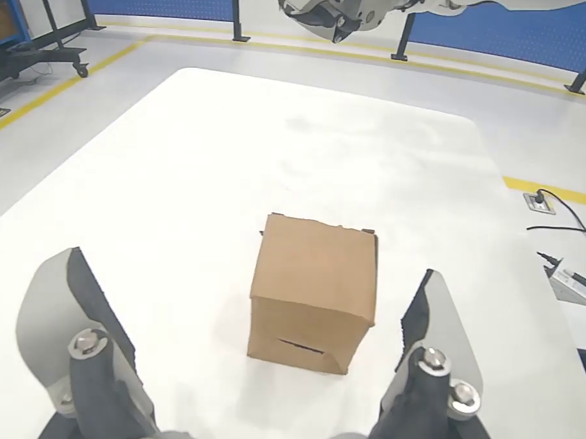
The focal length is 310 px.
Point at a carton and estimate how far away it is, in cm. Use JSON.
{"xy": [313, 295], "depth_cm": 18.5}
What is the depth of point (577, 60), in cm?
215.0
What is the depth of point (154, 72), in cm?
219.2
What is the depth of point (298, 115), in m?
0.525
